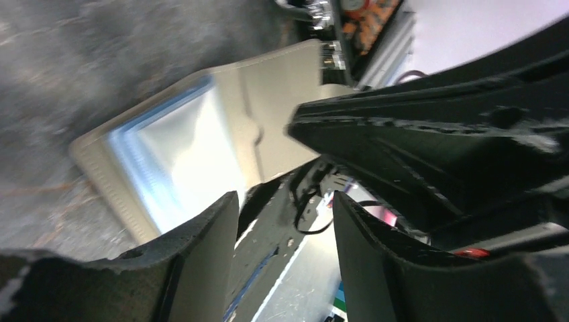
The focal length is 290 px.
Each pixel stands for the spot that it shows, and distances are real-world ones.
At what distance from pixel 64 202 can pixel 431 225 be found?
0.17 meters

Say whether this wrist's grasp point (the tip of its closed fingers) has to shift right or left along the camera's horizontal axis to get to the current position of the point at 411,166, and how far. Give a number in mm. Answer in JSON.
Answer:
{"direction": "right", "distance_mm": 53}

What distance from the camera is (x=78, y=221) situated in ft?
0.46

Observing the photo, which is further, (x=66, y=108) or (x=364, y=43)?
(x=364, y=43)

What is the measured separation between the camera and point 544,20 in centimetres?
41.4

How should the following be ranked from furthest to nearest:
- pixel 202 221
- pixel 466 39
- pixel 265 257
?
1. pixel 466 39
2. pixel 265 257
3. pixel 202 221

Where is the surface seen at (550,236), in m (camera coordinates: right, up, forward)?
(0.087, -0.025, 0.095)

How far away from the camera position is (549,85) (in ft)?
0.28

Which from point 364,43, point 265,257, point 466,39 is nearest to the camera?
point 364,43

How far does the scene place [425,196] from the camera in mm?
130

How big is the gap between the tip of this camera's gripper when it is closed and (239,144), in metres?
0.07

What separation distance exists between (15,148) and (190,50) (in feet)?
0.30

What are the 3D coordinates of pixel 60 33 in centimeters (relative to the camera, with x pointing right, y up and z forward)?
(-8.9, 5.0, 11.2)

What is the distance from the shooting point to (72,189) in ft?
0.43

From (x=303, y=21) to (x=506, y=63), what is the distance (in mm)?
156

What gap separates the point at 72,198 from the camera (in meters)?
0.13

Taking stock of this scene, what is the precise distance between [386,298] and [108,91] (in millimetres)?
140

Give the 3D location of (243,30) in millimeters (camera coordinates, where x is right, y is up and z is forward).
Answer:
(-30, 86, 189)

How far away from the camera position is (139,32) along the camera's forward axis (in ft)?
0.45

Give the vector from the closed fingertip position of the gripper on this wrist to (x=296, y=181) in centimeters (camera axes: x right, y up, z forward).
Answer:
(0.9, -0.2, 15.6)

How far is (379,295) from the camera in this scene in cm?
7.2

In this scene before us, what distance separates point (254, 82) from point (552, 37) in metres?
0.14

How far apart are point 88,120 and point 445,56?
1.860ft

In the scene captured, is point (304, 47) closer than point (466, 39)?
Yes

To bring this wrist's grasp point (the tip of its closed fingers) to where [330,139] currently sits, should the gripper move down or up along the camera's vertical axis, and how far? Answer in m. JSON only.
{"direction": "up", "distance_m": 0.028}

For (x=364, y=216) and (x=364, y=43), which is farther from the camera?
(x=364, y=43)

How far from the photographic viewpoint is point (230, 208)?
4.80 inches
